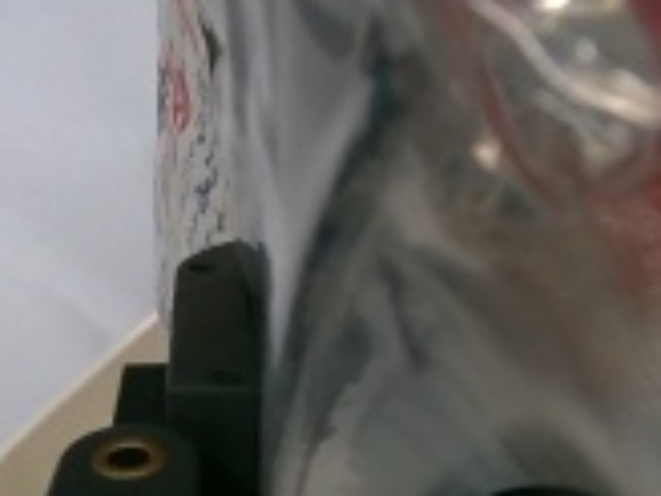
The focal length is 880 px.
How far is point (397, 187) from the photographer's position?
0.247 feet

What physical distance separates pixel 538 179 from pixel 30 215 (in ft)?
1.110

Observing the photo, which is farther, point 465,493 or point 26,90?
point 26,90

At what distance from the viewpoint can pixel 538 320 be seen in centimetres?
7.6

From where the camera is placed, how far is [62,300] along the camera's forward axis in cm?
35.6

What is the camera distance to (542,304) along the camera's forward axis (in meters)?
0.075

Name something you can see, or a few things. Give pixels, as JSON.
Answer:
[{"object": "film", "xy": [505, 171]}]

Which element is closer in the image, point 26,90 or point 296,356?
point 296,356

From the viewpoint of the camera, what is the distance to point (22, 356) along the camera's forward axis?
340 millimetres

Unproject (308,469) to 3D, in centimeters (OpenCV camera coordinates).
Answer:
(-0.2, 2.0, 8.0)

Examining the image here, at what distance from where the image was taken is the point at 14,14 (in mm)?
436

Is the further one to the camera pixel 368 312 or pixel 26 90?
pixel 26 90

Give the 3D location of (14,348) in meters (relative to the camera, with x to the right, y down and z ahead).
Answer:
(-0.128, 0.041, 0.341)

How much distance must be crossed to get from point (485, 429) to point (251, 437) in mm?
21

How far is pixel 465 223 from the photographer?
0.074 m

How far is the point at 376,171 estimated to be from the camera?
0.076m

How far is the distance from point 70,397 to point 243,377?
0.702ft

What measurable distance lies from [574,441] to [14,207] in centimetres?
34.1
